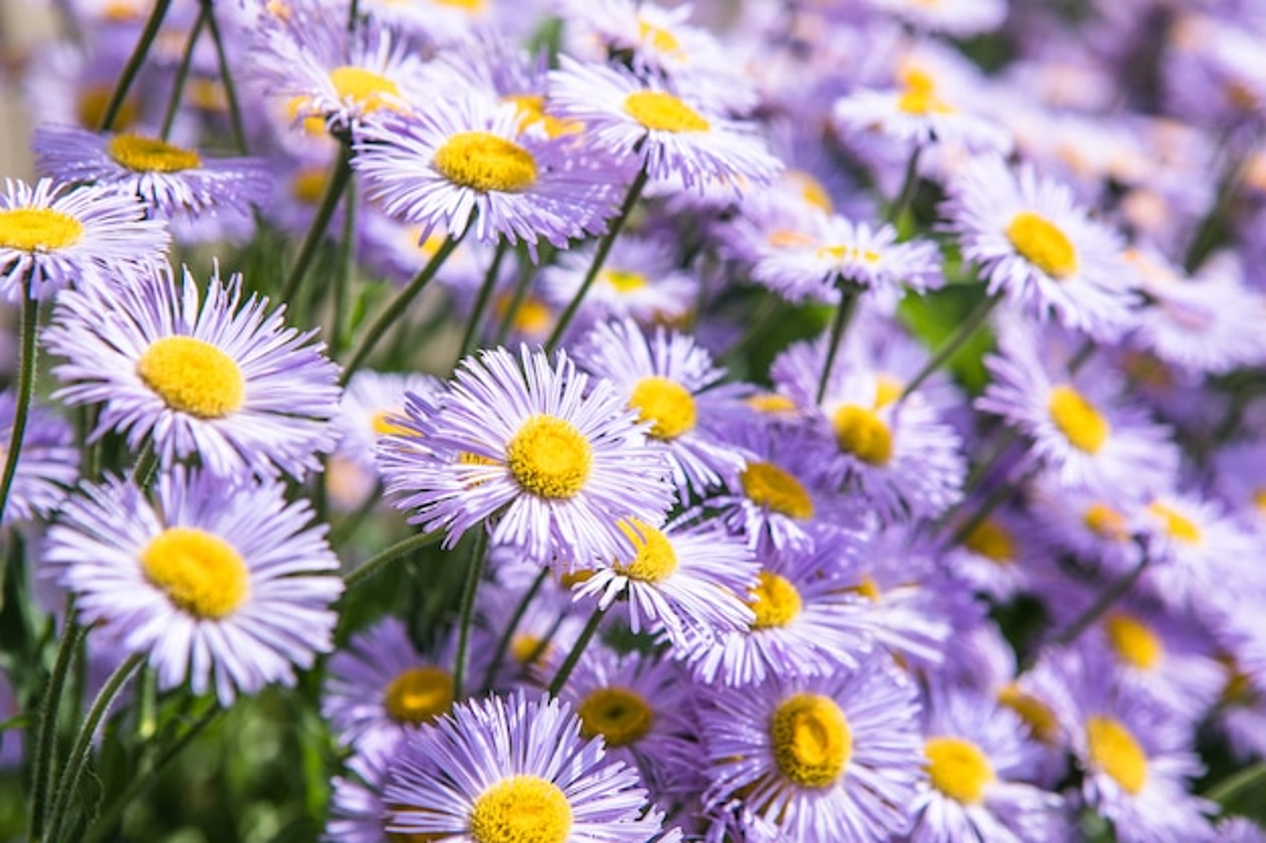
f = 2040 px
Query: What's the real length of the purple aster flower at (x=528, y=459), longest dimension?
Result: Roughly 4.5 centimeters.
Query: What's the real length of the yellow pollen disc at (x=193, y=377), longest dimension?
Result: Roughly 1.6 centimeters.
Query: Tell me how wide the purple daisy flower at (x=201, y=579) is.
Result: The purple daisy flower at (x=201, y=579): about 4.1 centimeters.
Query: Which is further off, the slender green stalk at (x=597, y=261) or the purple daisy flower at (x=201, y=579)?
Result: The slender green stalk, it's more distant.
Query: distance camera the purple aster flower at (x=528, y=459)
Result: 31.8 centimeters from the camera.
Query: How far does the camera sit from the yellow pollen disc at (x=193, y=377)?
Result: The depth is 29.5 centimeters.
